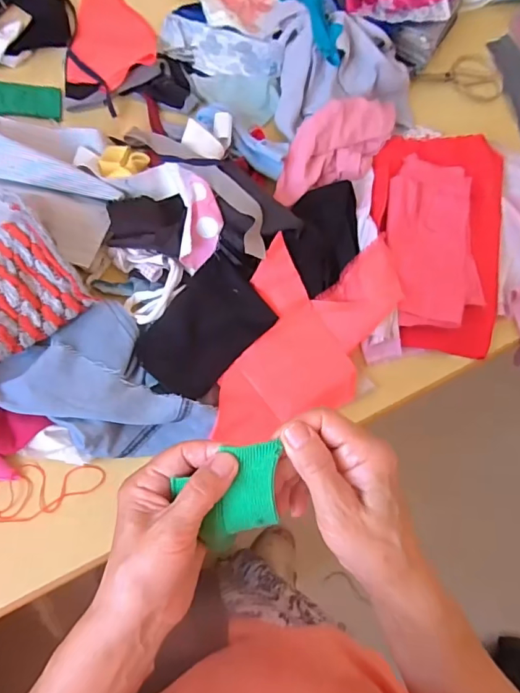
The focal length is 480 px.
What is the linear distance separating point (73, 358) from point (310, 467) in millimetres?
400

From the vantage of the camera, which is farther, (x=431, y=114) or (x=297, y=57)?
(x=431, y=114)

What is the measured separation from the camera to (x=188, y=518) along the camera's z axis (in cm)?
25.0

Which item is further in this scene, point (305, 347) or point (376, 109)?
point (376, 109)

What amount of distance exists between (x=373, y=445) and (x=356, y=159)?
0.569 m

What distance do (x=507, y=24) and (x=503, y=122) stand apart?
0.688 feet

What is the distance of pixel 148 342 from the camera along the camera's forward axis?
0.611 m

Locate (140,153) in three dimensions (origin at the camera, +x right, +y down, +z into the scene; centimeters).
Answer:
(-16.5, -25.7, 67.8)

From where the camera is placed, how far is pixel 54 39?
28.58 inches

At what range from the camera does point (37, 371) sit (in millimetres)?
549

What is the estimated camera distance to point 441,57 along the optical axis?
88.4cm

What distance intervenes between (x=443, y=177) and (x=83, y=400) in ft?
1.926

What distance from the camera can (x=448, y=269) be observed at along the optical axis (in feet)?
2.343

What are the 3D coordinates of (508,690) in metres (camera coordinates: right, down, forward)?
(0.149, 0.207, 0.278)

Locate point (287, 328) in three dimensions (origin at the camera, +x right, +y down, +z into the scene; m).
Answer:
(0.035, -0.021, 0.660)

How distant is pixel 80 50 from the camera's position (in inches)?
28.55

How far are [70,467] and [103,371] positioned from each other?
0.128 meters

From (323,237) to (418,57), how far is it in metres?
0.364

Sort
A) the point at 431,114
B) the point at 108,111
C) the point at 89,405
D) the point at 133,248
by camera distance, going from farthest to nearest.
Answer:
the point at 431,114
the point at 108,111
the point at 133,248
the point at 89,405

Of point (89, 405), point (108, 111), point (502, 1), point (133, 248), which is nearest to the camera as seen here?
point (89, 405)

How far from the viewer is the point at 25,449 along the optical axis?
56.6cm

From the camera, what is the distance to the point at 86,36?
0.742 metres
